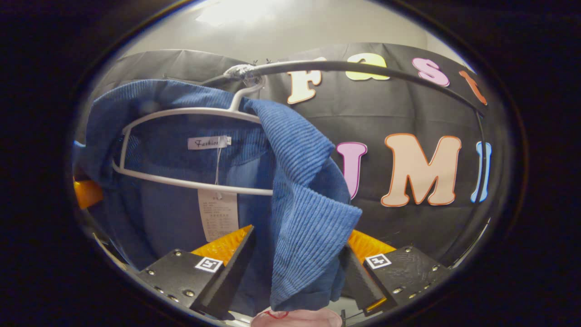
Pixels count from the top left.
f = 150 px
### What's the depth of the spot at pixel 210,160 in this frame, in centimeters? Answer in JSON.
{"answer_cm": 14.5}

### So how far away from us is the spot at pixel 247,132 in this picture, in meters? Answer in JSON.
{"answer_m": 0.165}

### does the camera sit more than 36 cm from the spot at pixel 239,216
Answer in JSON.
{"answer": false}

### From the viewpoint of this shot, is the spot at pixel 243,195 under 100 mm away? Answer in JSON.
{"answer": false}

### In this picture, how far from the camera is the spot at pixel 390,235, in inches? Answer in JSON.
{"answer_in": 16.7}

